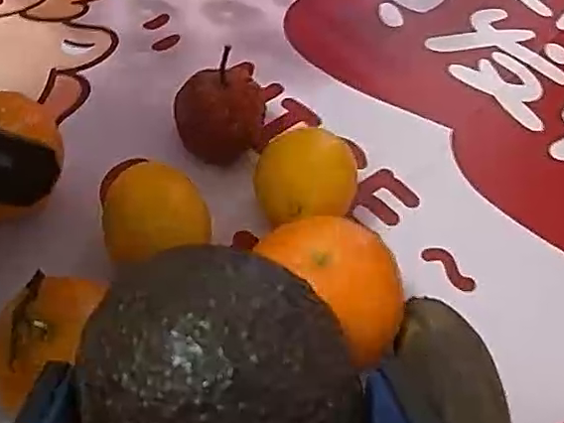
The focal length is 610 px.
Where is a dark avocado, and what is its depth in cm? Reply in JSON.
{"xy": [218, 381], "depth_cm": 10.0}
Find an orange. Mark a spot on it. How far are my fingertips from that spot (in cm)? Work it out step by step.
Where the fingertips would meet: at (228, 383), depth ≈ 12.9 cm
Orange: at (340, 255), depth ≈ 14.8 cm
Forward = object depth − fingertip depth = 14.8 − 12.9 = 1.9 cm
Right of the fingertips ≈ 2.8 cm
Down from the fingertips ≈ -2.7 cm
Distance = √(forward² + right² + down²) = √(1.9² + 2.8² + (-2.7)²) = 4.3 cm
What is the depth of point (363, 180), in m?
0.21
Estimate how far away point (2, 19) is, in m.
0.25
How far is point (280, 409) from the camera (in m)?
0.10
